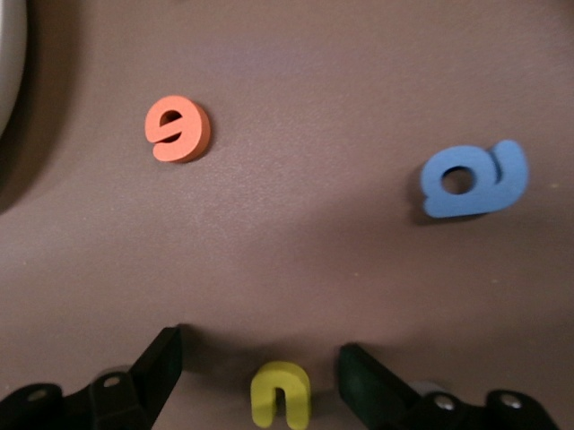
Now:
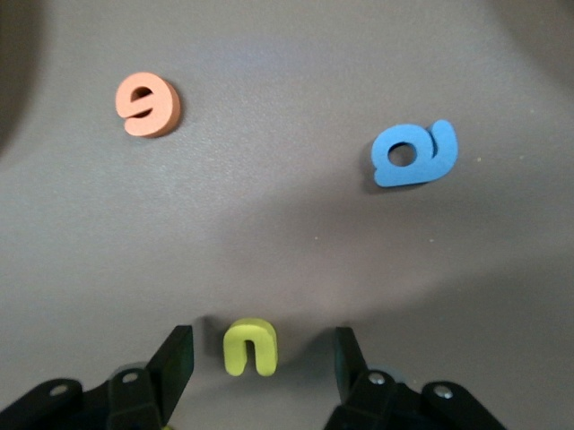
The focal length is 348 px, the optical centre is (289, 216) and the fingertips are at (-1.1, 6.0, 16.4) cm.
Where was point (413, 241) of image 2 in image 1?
[472, 281]
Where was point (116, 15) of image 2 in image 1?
[149, 40]
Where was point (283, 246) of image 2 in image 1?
[319, 282]
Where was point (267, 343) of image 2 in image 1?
[299, 392]
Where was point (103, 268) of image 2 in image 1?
[128, 299]
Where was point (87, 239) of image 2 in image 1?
[113, 268]
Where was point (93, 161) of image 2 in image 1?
[122, 188]
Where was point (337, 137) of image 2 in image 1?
[381, 161]
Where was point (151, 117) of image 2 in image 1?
[179, 142]
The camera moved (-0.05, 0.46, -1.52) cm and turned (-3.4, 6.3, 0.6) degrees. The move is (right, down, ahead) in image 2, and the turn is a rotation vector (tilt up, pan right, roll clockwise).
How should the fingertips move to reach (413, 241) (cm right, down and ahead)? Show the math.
Same point in image 1: (472, 281)
Lens distortion: small
With the camera's turn undone = (472, 281) rotated by (3.4, -6.3, -0.6) degrees = (425, 256)
Parallax in y = 256 - 241 = 15 px
Pixels from centre = 256 - 216 = 40 px
Depth = (focal length × move down - pixels from centre × move ahead) / parallax = (348 × 0.46 - 40 × (-1.52)) / 15 = (160.08 - (-60.8)) / 15 = 220.88 / 15 = 14.7 cm
Right of the camera = (x - centre x) × depth / focal length = (413 - 289) × 14.7 / 348 = 5.2 cm
Down from the camera = (y - centre y) × depth / focal length = (241 - 216) × 14.7 / 348 = 1.1 cm
From the fingertips = (right, down, depth) - fingertips = (5.2, 1.1, 14.7) - (-1.1, 6.0, 16.4) = (6.3, -4.9, -1.7) cm
Between the fingers? no
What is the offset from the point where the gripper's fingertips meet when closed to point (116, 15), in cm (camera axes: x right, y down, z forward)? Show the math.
Same point in image 1: (149, 40)
Lens distortion: small
With the camera's turn undone = (149, 40) rotated by (3.4, -6.3, -0.6) degrees = (94, 4)
Parallax in x = 94 - 116 = -22 px
Pixels from centre = 94 - 289 = -195 px
Depth = (focal length × move right - pixels from centre × move ahead) / parallax = (348 × (-0.05) - (-195) × (-1.52)) / (-22) = (-17.4 - 296.4) / (-22) = -313.8 / (-22) = 14.3 cm
Right of the camera ≈ -7.3 cm
Down from the camera ≈ -8.4 cm
From the fingertips = (right, down, depth) - fingertips = (-7.3, -8.4, 14.3) - (-1.1, 6.0, 16.4) = (-6.2, -14.4, -2.1) cm
Between the fingers? no
